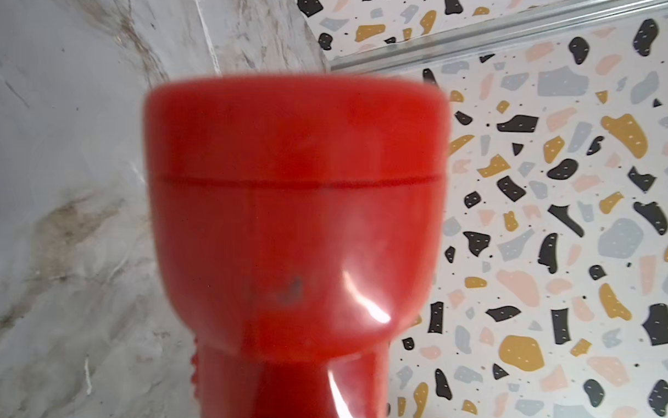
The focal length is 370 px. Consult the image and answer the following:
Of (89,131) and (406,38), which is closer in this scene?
(89,131)

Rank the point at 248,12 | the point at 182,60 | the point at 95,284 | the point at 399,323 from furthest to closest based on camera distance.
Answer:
the point at 248,12
the point at 182,60
the point at 95,284
the point at 399,323

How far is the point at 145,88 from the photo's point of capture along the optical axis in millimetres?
235

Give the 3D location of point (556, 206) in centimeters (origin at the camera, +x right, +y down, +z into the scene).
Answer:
(35.1, 0.2, 64.8)

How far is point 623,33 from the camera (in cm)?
65.3

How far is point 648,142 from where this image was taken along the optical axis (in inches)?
24.87

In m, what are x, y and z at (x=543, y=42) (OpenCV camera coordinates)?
(0.331, -0.247, 0.678)

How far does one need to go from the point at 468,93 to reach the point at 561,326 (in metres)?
0.392

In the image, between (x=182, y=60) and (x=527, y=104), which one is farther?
(x=527, y=104)

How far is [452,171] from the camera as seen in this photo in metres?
0.691

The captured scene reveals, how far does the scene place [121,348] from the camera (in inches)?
7.64

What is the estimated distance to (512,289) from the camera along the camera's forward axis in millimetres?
648

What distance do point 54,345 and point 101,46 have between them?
0.154 meters

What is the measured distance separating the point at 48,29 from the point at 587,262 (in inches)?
28.34

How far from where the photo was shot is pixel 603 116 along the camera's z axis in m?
0.649

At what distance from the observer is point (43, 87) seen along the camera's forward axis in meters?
0.167

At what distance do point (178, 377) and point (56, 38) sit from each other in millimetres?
202

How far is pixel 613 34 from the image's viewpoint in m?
0.655

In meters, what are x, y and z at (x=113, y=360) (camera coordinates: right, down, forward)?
(-0.125, 0.080, 0.188)

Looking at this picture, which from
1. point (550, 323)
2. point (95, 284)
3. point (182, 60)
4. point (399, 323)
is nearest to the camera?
point (399, 323)

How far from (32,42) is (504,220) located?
66.0 centimetres

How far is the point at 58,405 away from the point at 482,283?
0.633 metres

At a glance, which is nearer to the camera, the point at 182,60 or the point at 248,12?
the point at 182,60
